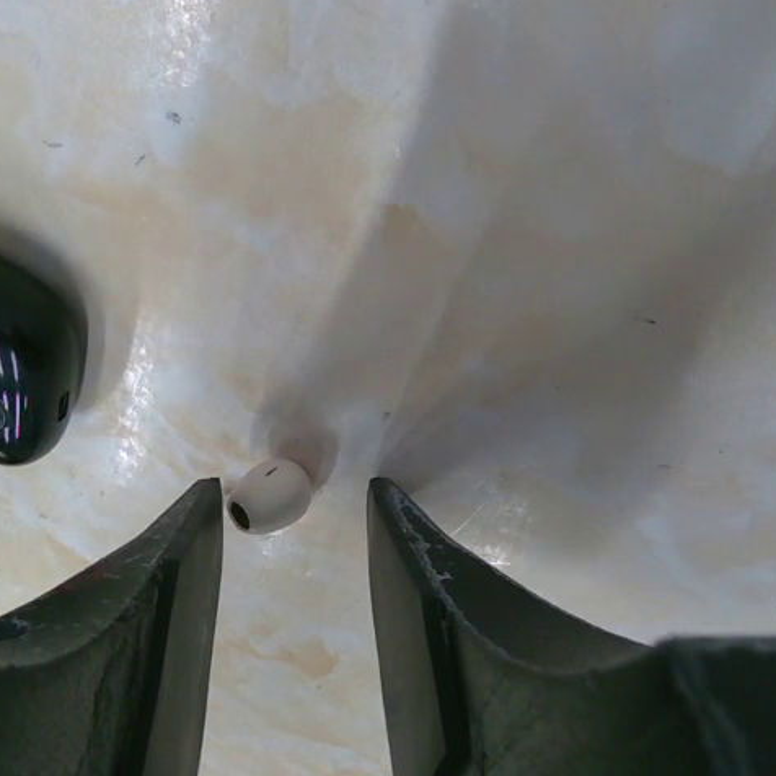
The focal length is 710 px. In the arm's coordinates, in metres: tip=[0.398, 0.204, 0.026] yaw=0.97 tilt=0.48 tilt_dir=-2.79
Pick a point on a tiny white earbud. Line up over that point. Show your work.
Tiny white earbud: at (271, 494)
Spot straight below the gripper: (296, 488)
Gap right in the picture ≈ -0.004 m
Gap up in the picture ≈ -0.001 m
Picture right, in the arm's axes = (cos(yaw), sin(yaw)) = (cos(0.97), sin(0.97)) = (0.565, 0.825)
Picture up, in the arm's axes = (-sin(yaw), cos(yaw)) = (-0.825, 0.565)
Move = gap right · picture right + gap up · picture up = -0.004 · (0.565, 0.825) + (-0.001) · (-0.825, 0.565) = (-0.001, -0.004) m
New position = tip + move = (0.398, 0.204) + (-0.001, -0.004) = (0.397, 0.200) m
Length of the move = √((-0.001)² + (-0.004)²) = 0.004 m
Lined up before moving (within 0.02 m)? 0.004 < 0.02, so yes
